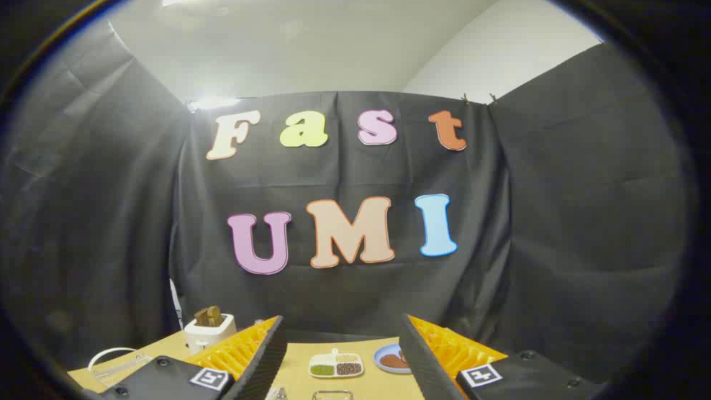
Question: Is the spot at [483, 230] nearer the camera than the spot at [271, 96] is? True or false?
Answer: true

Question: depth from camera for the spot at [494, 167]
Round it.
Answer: 111 centimeters

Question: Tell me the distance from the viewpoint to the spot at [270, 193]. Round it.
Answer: 104 centimeters

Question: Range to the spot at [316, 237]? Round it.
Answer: 99 centimeters

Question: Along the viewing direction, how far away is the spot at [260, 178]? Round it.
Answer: 106 centimeters

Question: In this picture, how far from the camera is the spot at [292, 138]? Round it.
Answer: 114 centimeters

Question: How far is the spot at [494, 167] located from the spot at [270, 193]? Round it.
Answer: 116 centimeters

